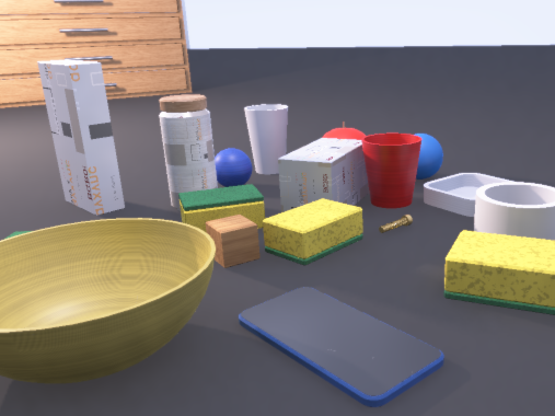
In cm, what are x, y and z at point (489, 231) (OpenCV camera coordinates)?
(21.7, 2.4, 55.6)

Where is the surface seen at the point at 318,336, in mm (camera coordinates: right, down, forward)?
(30, 94, 408)

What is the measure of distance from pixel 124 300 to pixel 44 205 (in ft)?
1.23

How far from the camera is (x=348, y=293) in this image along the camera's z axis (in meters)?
0.49

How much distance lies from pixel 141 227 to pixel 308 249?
0.15 metres

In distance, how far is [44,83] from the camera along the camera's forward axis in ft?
2.50

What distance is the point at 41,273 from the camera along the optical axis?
0.48m

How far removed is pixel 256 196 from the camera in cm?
64.9

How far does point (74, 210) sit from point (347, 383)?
1.733 ft

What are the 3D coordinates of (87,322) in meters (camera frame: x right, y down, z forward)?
(-0.106, 0.065, 0.331)

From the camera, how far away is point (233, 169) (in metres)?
0.80

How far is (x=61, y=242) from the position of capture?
1.621 feet

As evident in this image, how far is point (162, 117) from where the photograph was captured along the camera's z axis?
0.70 metres

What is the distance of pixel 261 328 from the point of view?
42.5 cm

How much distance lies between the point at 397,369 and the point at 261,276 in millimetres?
202

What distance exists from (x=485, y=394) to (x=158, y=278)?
0.912 feet

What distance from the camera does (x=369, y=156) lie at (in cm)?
68.6
